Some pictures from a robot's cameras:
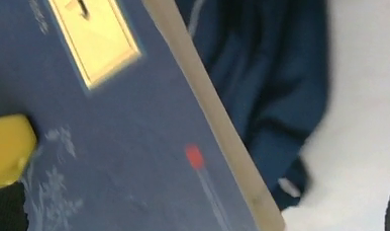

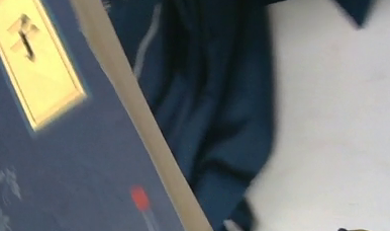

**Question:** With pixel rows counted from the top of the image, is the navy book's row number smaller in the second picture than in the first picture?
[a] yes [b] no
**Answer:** [b] no

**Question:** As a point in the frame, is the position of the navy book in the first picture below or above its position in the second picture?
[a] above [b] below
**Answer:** [a] above

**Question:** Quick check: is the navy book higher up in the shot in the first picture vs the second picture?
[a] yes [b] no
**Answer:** [a] yes

